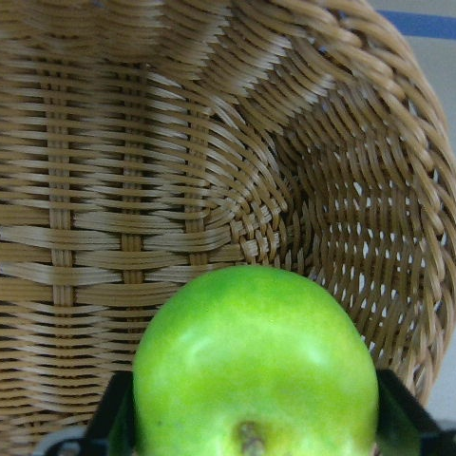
How far off are the gripper fingertips from the lime-green apple near 252,365? Report lengths in centimeters.
=> 2.8 centimetres
